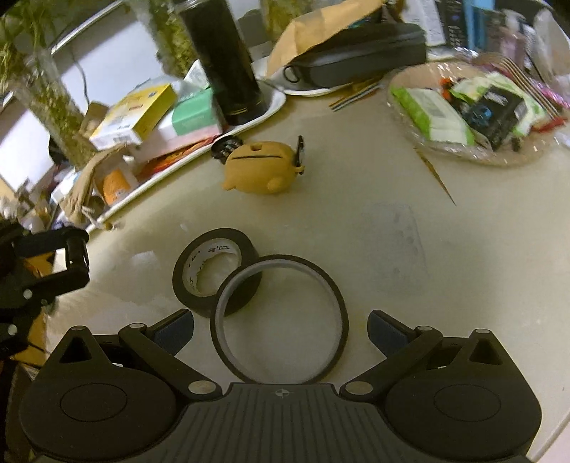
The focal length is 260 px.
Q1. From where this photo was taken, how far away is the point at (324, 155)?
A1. About 26.2 centimetres.

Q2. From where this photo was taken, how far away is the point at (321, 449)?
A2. About 3.5 centimetres.

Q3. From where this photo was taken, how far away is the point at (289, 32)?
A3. About 27.5 centimetres.

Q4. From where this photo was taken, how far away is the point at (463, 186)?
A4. About 19.2 centimetres.

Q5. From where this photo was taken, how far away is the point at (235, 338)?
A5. About 18.2 centimetres.

